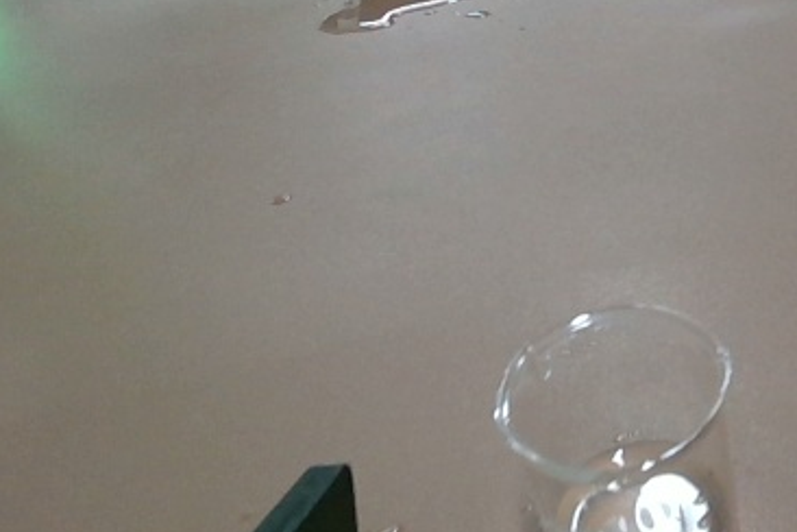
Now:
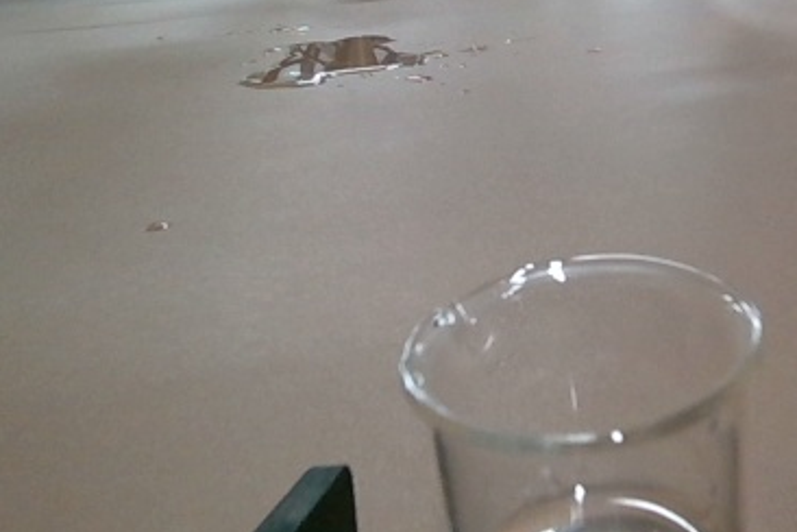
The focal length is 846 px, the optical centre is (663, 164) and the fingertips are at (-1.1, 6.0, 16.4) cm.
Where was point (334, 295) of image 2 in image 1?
[428, 266]
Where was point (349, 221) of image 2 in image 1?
[433, 187]
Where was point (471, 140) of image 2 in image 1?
[530, 90]
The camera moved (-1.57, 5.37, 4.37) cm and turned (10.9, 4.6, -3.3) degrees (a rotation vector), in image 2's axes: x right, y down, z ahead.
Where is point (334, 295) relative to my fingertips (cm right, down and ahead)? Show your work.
In image 1: (428, 266)
Lens distortion: small
Corrected for the turn = (428, 266) rotated by (-10.9, -4.6, 3.3) degrees = (330, 423)
Shift in y = 423 - 295 = 128 px
Pixels from centre = 423 - 164 = 259 px
Depth = (focal length × move down - pixels from centre × move ahead) / shift = (846 × 5.37 - 259 × 4.37) / 128 = (4543.02 - 1131.83) / 128 = 3411.19 / 128 = 26.6 cm
Right of the camera = (x - centre x) × depth / focal length = (334 - 663) × 26.6 / 846 = -10.3 cm
Down from the camera = (y - centre y) × depth / focal length = (295 - 164) × 26.6 / 846 = 4.1 cm
From the fingertips = (right, down, depth) - fingertips = (-10.3, 4.1, 26.6) - (-1.1, 6.0, 16.4) = (-9.2, -1.9, 10.2) cm
Is that point where the fingertips would close? no
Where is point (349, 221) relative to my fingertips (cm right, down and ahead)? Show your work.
In image 1: (433, 187)
Lens distortion: small
Corrected for the turn = (433, 187) rotated by (-10.9, -4.6, 3.3) degrees = (346, 338)
Shift in y = 338 - 221 = 117 px
Pixels from centre = 338 - 164 = 174 px
Depth = (focal length × move down - pixels from centre × move ahead) / shift = (846 × 5.37 - 174 × 4.37) / 117 = (4543.02 - 760.38) / 117 = 3782.64 / 117 = 32.3 cm
Right of the camera = (x - centre x) × depth / focal length = (349 - 663) × 32.3 / 846 = -12.0 cm
Down from the camera = (y - centre y) × depth / focal length = (221 - 164) × 32.3 / 846 = 2.2 cm
From the fingertips = (right, down, depth) - fingertips = (-12.0, 2.2, 32.3) - (-1.1, 6.0, 16.4) = (-10.9, -3.8, 15.9) cm
Is that point where the fingertips would close? no
